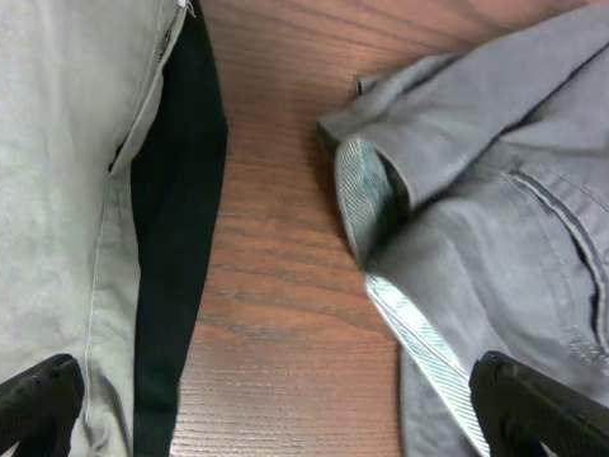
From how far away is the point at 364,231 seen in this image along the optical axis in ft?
0.734

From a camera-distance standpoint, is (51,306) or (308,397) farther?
(308,397)

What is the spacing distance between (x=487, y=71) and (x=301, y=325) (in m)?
0.187

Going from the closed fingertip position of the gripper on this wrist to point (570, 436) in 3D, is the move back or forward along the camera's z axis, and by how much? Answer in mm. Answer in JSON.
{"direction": "back", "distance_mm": 27}

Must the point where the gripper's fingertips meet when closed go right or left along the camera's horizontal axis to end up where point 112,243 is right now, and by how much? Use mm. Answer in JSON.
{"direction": "left", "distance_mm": 84}

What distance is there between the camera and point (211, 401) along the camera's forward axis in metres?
0.224

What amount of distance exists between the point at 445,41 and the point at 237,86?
15.3 centimetres

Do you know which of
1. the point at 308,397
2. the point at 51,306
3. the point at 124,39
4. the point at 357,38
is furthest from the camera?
the point at 357,38

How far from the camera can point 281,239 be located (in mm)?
246

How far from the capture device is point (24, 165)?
0.188m

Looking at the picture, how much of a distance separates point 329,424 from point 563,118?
22.8 centimetres

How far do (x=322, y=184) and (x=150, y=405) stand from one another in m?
0.157

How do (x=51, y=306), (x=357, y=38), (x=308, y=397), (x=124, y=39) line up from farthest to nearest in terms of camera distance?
(x=357, y=38), (x=308, y=397), (x=124, y=39), (x=51, y=306)

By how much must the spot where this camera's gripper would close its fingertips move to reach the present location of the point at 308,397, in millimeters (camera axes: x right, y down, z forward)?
(9, 64, 142)

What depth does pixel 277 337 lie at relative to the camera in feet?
0.779

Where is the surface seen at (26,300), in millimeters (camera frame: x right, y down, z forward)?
(-126, 32, 177)

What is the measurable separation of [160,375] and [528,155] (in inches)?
9.22

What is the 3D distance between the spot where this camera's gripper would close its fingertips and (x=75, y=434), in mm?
133

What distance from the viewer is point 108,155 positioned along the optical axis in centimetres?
19.0

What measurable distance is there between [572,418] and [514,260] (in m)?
0.162

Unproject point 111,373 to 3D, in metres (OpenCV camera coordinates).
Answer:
(-0.091, 0.068, 0.187)

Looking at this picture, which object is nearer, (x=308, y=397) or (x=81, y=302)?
(x=81, y=302)

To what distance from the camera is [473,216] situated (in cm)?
20.6

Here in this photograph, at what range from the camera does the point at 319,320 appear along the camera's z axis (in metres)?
0.245

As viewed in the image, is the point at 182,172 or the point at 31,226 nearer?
the point at 31,226

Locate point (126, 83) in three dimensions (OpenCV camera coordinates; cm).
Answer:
(-9.0, -7.3, 20.2)

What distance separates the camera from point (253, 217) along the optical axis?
9.59 inches
